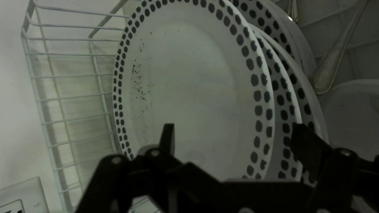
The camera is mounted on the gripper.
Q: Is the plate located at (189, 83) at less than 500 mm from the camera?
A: Yes
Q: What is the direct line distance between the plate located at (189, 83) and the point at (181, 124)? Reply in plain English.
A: Looks like 50 mm.
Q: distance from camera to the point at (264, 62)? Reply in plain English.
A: Its depth is about 160 mm.
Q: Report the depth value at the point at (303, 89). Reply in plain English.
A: Roughly 164 mm from the viewpoint.
